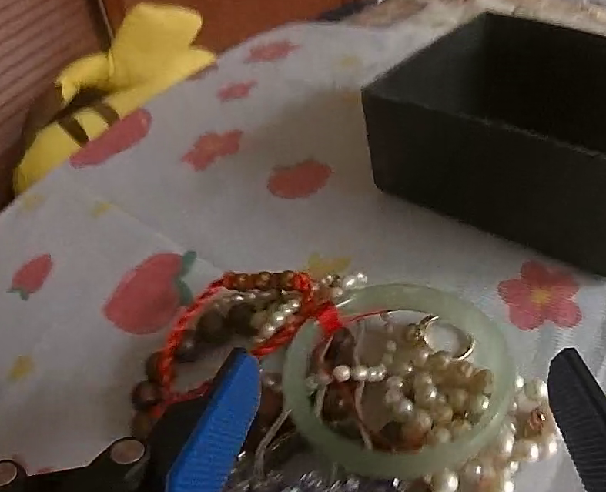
Give me the direct distance from pixel column 192, row 225 to pixel column 499, row 172. Use cm. Roughly is fine. Just the number.
16

Please tell me whether pixel column 215, row 364 or pixel column 605, row 202 is farther from the camera.
pixel column 215, row 364

What's the range from the camera to pixel column 192, row 225? Use cm. Roughly is fine. Just the number.
25

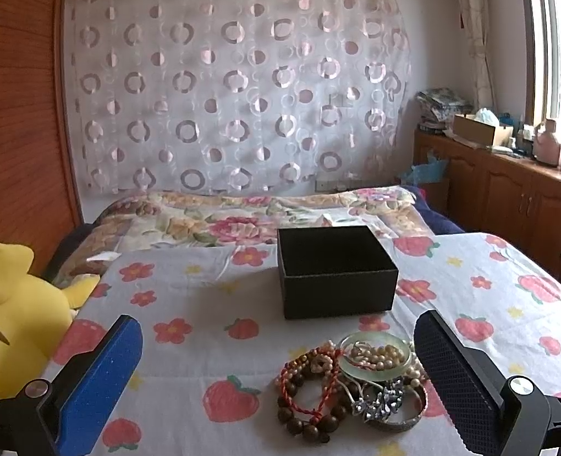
Give me the direct distance from pixel column 417, row 314 to pixel column 242, row 158. Use cm. Roughly is fine. Just the number.
193

Please tell me whether pixel column 169, row 397 or pixel column 417, row 314 is farther from the camera.
pixel column 417, row 314

What's the range from the camera to pixel column 191, row 256? Use cm. Roughly is fine. Just the number.
51

